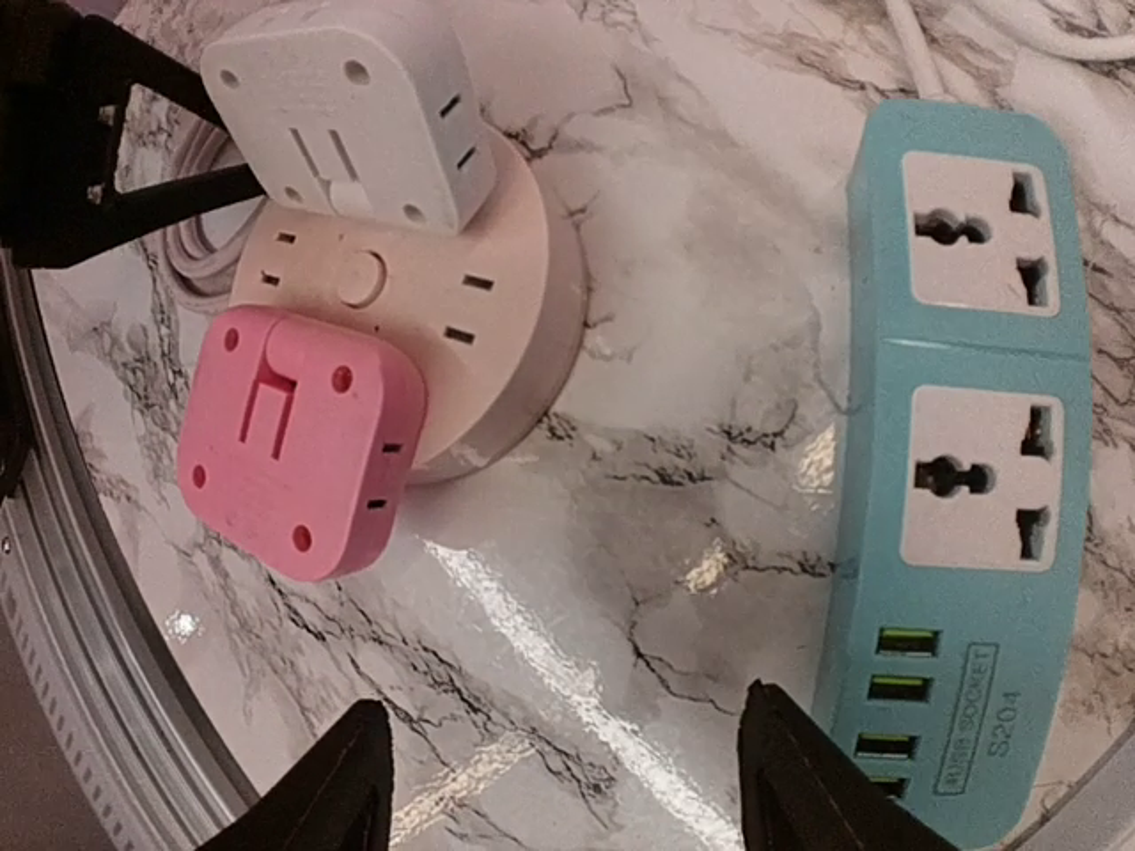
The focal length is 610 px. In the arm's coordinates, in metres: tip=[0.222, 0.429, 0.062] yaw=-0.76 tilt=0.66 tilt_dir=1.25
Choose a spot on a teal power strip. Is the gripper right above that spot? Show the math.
Teal power strip: pixel (951, 612)
Spot straight below the gripper: (626, 657)
Error right in the picture ≈ 0.070 m
Error up in the picture ≈ 0.014 m
Picture right, in the arm's axes = (cos(yaw), sin(yaw)) = (cos(-0.76), sin(-0.76)) = (0.725, -0.689)
Picture up, in the arm's axes = (-sin(yaw), cos(yaw)) = (0.689, 0.725)
Move = error right · picture right + error up · picture up = 0.070 · (0.725, -0.689) + 0.014 · (0.689, 0.725) = (0.060, -0.038) m
Target = tip + move = (0.222, 0.429) + (0.060, -0.038) = (0.282, 0.391) m
Distance to move = √(0.060² + (-0.038)²) = 0.071 m
Lined up (within 0.02 m)? 0.071 ≥ 0.02, so no
